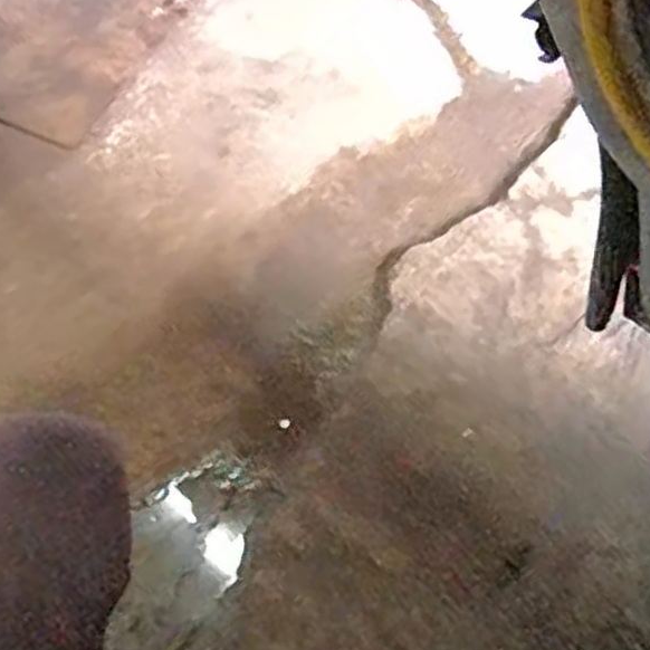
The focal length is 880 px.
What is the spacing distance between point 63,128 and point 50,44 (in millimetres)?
145

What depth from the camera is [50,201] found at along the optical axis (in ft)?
3.880

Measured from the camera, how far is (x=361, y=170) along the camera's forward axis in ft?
3.830

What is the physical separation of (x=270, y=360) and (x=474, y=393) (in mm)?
242

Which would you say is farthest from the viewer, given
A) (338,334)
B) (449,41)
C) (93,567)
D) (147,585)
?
(449,41)

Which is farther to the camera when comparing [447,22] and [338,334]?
[447,22]

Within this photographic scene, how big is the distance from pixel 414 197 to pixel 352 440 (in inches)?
13.47

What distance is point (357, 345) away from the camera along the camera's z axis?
103.1cm

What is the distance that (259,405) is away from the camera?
1016mm

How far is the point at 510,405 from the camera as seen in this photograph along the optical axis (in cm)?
98.4

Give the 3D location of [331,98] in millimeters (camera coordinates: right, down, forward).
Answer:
(11, -310, 1224)

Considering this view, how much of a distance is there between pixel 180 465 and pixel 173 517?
2.47 inches

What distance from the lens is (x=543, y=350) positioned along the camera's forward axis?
100.1 centimetres

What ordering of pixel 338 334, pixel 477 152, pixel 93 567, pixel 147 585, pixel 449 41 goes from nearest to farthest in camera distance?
1. pixel 93 567
2. pixel 147 585
3. pixel 338 334
4. pixel 477 152
5. pixel 449 41

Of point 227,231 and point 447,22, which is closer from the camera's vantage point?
point 227,231

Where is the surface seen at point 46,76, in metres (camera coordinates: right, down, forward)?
(-0.378, -0.338, 1.242)

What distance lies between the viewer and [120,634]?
88.7 centimetres

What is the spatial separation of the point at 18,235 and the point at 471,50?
67.0 cm

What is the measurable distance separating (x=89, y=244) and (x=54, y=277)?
0.202ft

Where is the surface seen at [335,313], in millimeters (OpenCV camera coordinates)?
(14, -13, 1069)

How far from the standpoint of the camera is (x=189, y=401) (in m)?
1.030

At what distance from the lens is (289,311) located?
42.58 inches

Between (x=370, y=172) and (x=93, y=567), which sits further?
(x=370, y=172)
